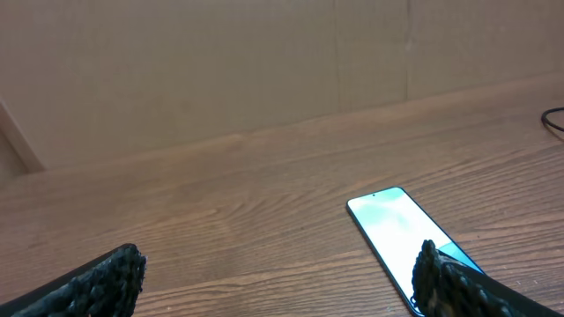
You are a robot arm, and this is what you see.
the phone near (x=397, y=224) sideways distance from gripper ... right by 12.5 cm
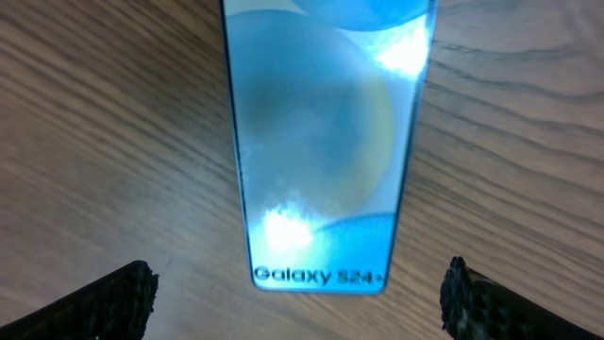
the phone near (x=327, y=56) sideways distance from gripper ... right by 1.0 cm
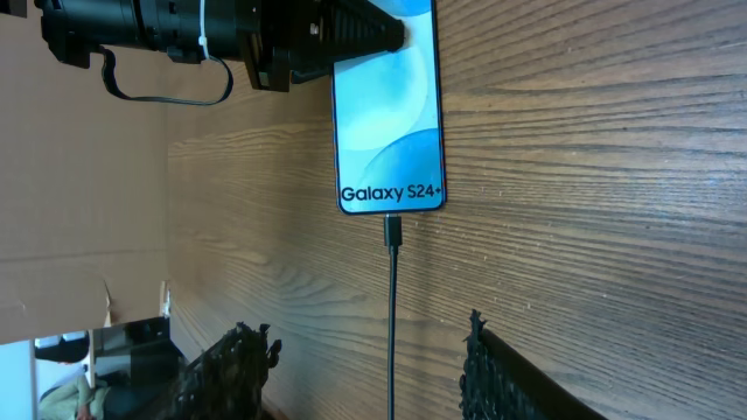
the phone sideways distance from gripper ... right by 0.9 cm
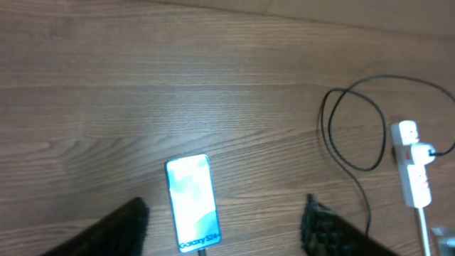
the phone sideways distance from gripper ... left by 6.2 cm
